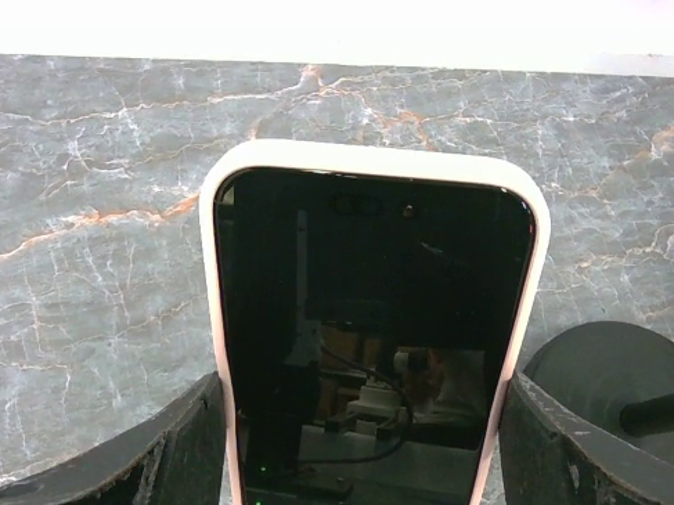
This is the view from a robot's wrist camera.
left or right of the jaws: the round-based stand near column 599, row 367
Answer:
Right!
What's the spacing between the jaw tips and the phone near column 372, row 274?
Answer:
3.8 centimetres away.
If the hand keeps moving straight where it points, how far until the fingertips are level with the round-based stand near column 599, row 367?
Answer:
About 8.1 centimetres, forward only.
